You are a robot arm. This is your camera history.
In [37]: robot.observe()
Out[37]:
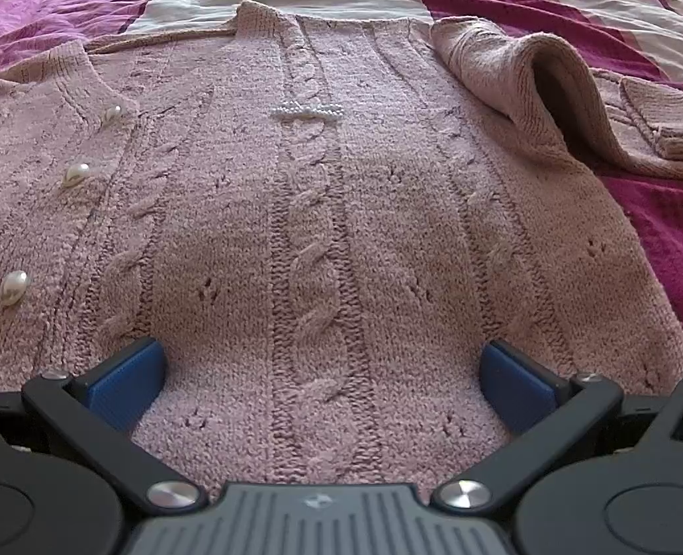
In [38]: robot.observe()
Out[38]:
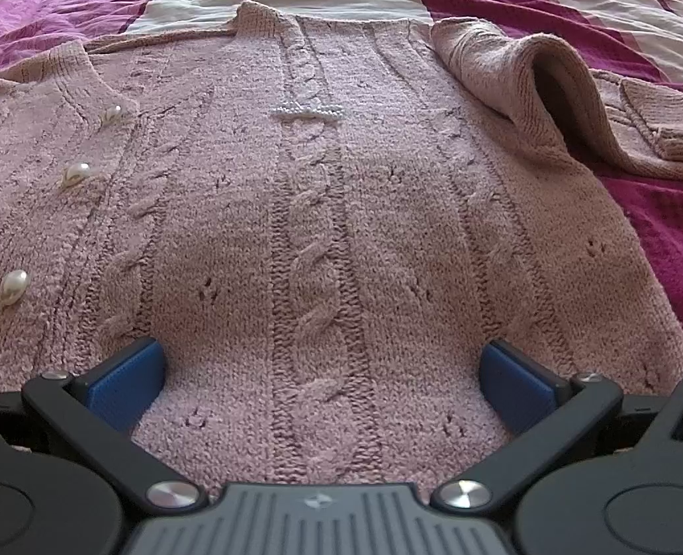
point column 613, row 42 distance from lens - 13 inches.
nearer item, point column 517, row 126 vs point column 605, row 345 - Point column 605, row 345.
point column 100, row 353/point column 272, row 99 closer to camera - Point column 100, row 353.
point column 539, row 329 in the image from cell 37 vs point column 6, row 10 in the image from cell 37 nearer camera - Point column 539, row 329 in the image from cell 37.
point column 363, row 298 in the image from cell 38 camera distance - 6 inches.
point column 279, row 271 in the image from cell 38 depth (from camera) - 6 inches.
